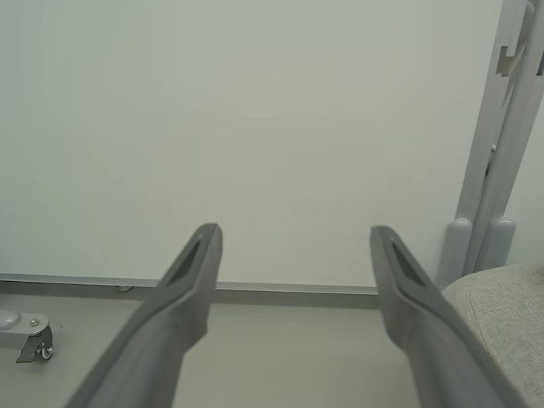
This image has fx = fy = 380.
Prompt: depth from camera for the spot at (486, 5)
Report lengths in centimeters. Return JSON.
Response: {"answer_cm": 47.6}

Prompt: depth from camera for the spot at (12, 355)
Report lengths in centimeters. Return JSON.
Response: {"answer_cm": 72.6}

Prompt: depth from camera for the spot at (213, 1)
Report lengths in centimeters. Return JSON.
Response: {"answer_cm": 51.7}

Prompt: depth from camera for the spot at (171, 207)
Report lengths in centimeters. Return JSON.
Response: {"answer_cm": 68.2}

Prompt: depth from camera for the spot at (377, 71)
Report lengths in centimeters. Return JSON.
Response: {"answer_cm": 53.2}

Prompt: depth from camera for the spot at (33, 14)
Report lengths in centimeters. Return JSON.
Response: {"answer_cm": 55.2}

Prompt: Need depth of the spot at (176, 340) from the camera. Report lengths in centimeters. Return JSON.
Response: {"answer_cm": 7.9}

